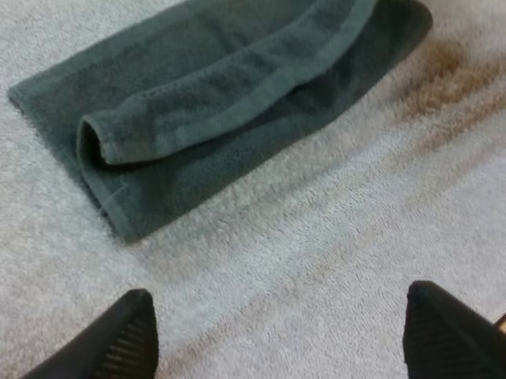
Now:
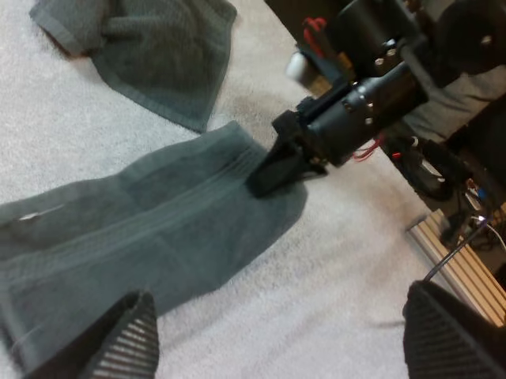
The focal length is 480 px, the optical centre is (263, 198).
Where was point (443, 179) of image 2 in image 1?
out of view
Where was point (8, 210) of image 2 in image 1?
[140, 25]
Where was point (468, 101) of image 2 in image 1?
out of view
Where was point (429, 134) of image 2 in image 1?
out of view
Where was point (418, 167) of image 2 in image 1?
out of view
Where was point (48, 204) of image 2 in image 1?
[180, 18]
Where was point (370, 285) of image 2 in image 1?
out of view
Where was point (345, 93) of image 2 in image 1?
out of view
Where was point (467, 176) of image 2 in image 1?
out of view
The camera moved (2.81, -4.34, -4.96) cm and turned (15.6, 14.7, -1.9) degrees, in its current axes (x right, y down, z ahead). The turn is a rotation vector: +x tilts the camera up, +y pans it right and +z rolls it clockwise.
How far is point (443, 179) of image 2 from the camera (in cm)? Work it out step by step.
Same point in image 1: out of view, so can't triangulate
Depth ≈ 118.7 cm
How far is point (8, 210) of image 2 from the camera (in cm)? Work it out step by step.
Same point in image 1: (140, 25)
Lens distortion: small
Corrected for the turn = (140, 25) rotated by (-15.6, -14.7, 1.9) degrees = (13, 147)
Shift in y = 147 − 210 = -63 px
Pixels from centre = 147 − 198 = -51 px
Depth = (focal length × move down − pixels from centre × move ahead) ÷ shift = (480 × (-4.34) − (-51) × (-4.96)) ÷ (-63) = (-2083.2 − 252.96) ÷ (-63) = -2336.16 ÷ (-63) = 37.1 cm
